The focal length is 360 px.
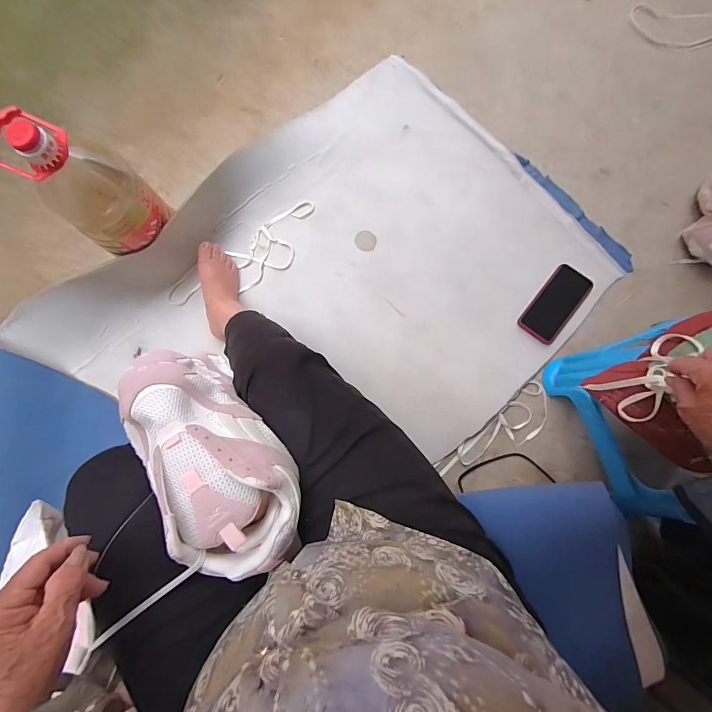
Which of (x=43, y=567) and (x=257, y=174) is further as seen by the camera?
(x=257, y=174)

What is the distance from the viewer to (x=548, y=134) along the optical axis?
84.2cm

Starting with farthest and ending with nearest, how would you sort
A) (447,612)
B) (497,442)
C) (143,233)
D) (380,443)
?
(497,442), (143,233), (380,443), (447,612)

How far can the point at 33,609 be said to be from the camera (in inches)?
10.47

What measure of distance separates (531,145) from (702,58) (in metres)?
0.46

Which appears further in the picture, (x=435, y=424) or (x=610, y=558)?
(x=435, y=424)

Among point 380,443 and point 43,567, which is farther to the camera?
point 380,443

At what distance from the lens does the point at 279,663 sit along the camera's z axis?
208 millimetres

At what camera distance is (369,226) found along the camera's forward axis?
81.6 centimetres

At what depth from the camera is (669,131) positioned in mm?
813

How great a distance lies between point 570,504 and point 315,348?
49.6 centimetres

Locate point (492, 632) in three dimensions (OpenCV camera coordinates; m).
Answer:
(0.092, 0.186, 0.245)

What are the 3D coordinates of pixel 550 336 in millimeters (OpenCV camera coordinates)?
(401, -40, 750)

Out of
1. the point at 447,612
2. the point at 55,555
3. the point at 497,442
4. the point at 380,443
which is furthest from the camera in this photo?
the point at 497,442

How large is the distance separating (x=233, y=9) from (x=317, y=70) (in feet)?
0.91

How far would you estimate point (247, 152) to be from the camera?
778 mm

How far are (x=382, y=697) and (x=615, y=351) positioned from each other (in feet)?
2.26

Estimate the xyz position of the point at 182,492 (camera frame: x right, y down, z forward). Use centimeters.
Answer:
(-16.3, 12.9, 34.3)

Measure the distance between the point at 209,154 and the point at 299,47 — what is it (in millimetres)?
366

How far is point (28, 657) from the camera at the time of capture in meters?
0.25

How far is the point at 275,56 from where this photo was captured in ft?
2.92

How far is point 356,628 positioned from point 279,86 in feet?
3.48

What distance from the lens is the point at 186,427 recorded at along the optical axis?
1.191 feet
